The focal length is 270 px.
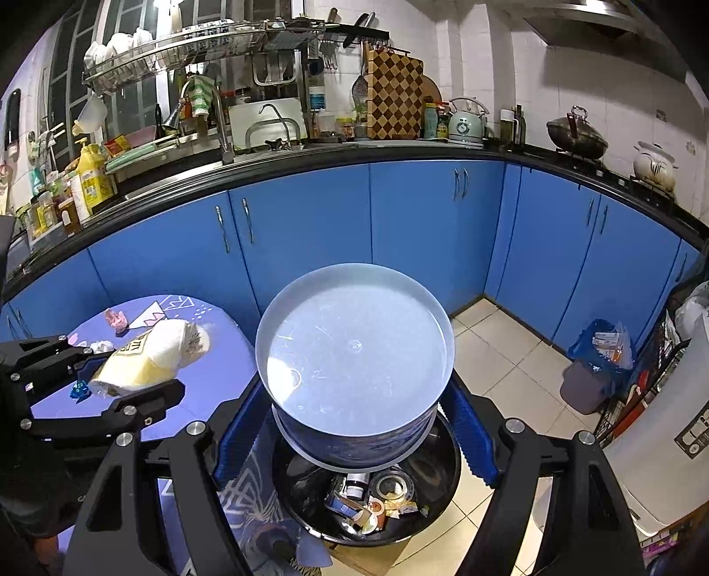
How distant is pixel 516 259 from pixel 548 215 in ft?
0.913

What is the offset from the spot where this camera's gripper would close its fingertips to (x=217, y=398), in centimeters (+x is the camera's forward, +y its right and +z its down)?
(13.6, -15.6, 7.3)

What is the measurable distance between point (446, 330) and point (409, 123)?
4.295ft

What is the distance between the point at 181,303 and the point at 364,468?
18.15 inches

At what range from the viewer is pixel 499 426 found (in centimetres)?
7.0

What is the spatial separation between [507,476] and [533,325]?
134.6 centimetres

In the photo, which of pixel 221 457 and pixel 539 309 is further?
pixel 539 309

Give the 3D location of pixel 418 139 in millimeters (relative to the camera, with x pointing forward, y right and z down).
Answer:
(1152, 318, -799)

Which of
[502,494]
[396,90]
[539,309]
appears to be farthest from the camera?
[539,309]

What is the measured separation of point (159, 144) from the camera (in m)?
0.632

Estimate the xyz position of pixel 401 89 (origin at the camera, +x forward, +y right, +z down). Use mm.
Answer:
(929, 207, -941)

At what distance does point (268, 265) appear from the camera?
0.666 metres

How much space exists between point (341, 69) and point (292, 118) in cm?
38.3

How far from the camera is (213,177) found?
0.498m

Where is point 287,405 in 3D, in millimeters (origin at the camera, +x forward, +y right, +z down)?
(80, -21, 33)

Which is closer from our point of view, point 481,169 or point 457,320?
point 481,169

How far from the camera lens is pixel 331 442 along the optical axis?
79mm

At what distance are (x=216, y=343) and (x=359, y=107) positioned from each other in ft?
3.725

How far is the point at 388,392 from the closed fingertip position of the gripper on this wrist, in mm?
50

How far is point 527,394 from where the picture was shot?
86.9 centimetres

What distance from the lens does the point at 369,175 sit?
2.236ft

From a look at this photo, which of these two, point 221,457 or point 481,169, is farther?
point 481,169

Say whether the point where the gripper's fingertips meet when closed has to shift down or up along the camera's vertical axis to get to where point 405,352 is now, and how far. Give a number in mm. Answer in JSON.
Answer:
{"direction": "up", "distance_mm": 19}

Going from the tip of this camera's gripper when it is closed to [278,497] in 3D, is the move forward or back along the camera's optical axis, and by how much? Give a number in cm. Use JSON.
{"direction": "forward", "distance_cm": 9.7}

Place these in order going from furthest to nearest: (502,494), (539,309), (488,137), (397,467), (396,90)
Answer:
1. (488,137)
2. (539,309)
3. (396,90)
4. (397,467)
5. (502,494)

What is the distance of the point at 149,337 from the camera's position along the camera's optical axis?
0.125 metres

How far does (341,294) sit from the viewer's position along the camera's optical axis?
0.107m
